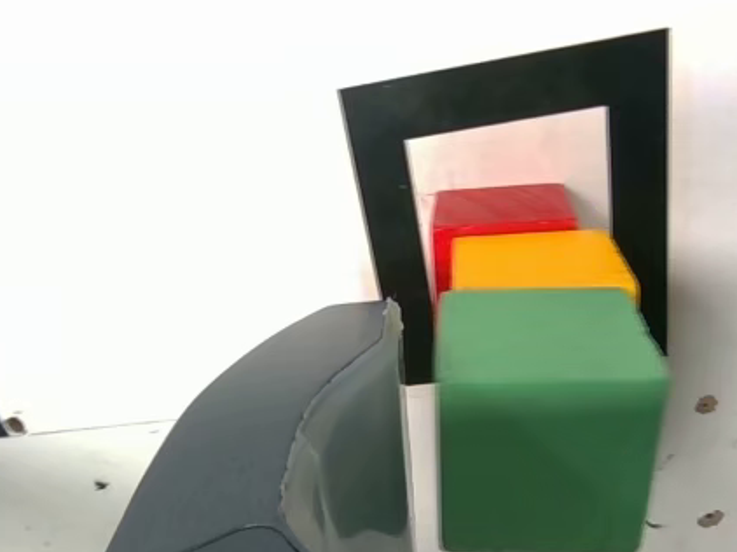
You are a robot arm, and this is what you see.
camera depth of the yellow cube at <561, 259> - 0.161 m
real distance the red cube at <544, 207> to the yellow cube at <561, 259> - 0.039 m
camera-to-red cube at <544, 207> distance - 0.194 m
